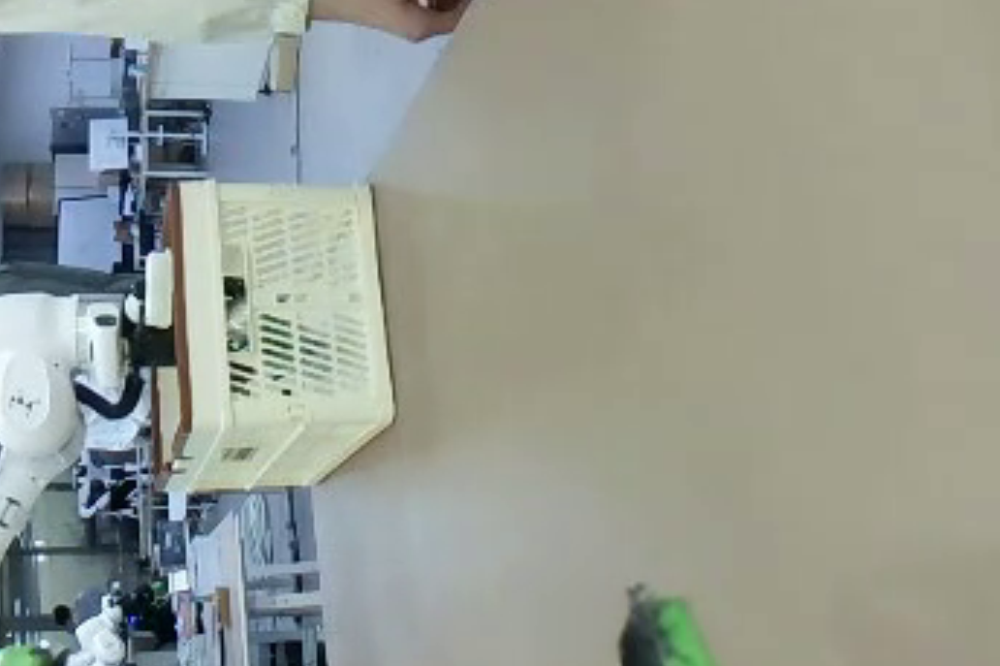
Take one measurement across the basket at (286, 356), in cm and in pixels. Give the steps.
Actual size ≈ 20.0 cm
Edge pixels: (180, 335), (383, 338)
Apparent size = sqrt((383 - 180)^2 + (338 - 335)^2) = 203 px
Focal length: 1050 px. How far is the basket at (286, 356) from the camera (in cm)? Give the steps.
Distance = focal length * actual size / apparent size = 1050 * 20.0 / 203 = 103.4 cm
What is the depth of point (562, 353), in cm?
66.7
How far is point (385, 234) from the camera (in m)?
1.052
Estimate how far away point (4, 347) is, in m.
1.061
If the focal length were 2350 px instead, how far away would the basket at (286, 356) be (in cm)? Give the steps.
Distance = focal length * actual size / apparent size = 2350 * 20.0 / 203 = 231.5 cm
